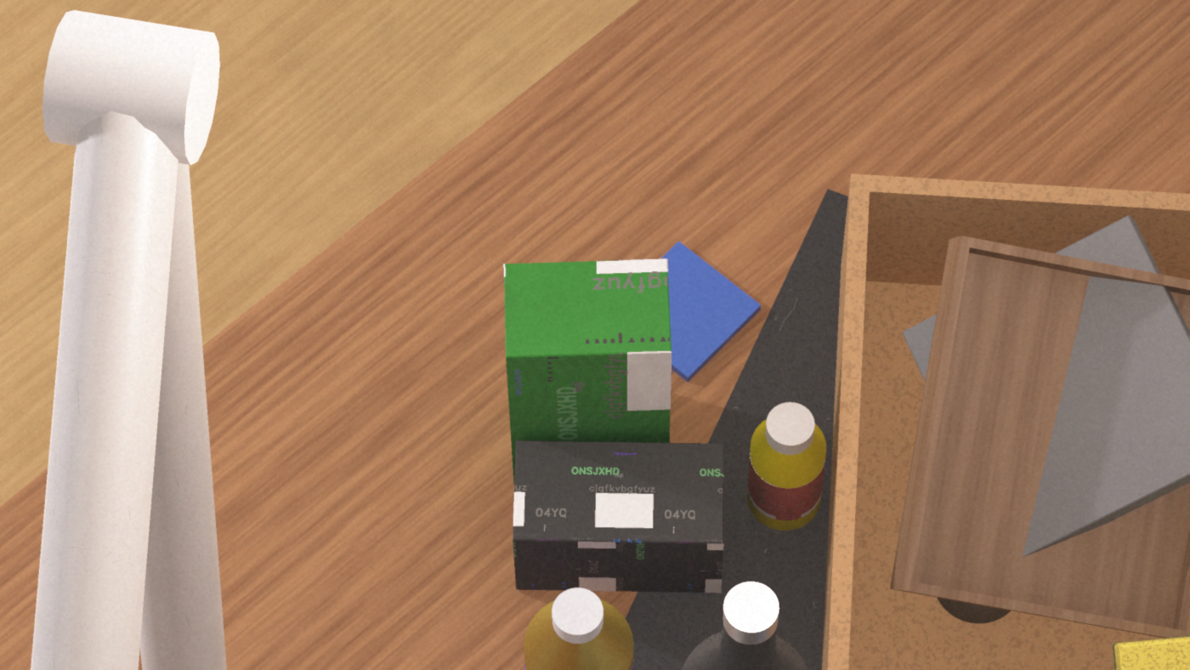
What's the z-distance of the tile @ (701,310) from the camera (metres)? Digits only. 2.40
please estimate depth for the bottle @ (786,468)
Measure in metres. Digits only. 2.26
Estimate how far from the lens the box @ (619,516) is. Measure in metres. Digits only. 2.25
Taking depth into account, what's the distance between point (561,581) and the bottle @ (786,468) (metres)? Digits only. 0.16
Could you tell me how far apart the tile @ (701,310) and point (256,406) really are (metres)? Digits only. 0.30
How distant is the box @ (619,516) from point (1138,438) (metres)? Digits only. 0.32
